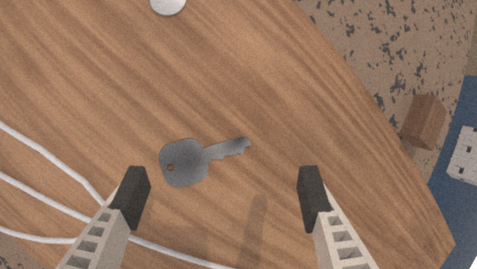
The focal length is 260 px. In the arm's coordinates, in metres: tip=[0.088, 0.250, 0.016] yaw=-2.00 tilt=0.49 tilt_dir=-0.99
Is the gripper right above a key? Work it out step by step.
Key: at (194, 158)
Going straight down, the gripper lands at: (208, 155)
Error right in the picture ≈ -0.006 m
Error up in the picture ≈ -0.001 m
Picture right, in the arm's axes = (cos(yaw), sin(yaw)) = (cos(-2.00), sin(-2.00)) = (-0.416, -0.909)
Picture up, in the arm's axes = (-sin(yaw), cos(yaw)) = (0.909, -0.416)
Move = error right × picture right + error up × picture up = -0.006 × (-0.416, -0.909) + (-0.001) × (0.909, -0.416) = (0.002, 0.006) m
New position = tip + move = (0.088, 0.250) + (0.002, 0.006) = (0.090, 0.256) m
Distance to move = √(0.002² + 0.006²) = 0.006 m
Lined up (within 0.02 m)? 0.006 < 0.02, so yes
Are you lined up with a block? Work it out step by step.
Block: at (424, 122)
Going straight down, the gripper lands at: (208, 155)
Error right in the picture ≈ 0.148 m
Error up in the picture ≈ 0.014 m
Picture right, in the arm's axes = (cos(yaw), sin(yaw)) = (cos(-2.00), sin(-2.00)) = (-0.416, -0.909)
Picture up, in the arm's axes = (-sin(yaw), cos(yaw)) = (0.909, -0.416)
Move = error right × picture right + error up × picture up = 0.148 × (-0.416, -0.909) + 0.014 × (0.909, -0.416) = (-0.049, -0.140) m
New position = tip + move = (0.088, 0.250) + (-0.049, -0.140) = (0.039, 0.110) m
Distance to move = √((-0.049)² + (-0.140)²) = 0.148 m
Lined up (within 0.02 m)? 0.148 ≥ 0.02, so no
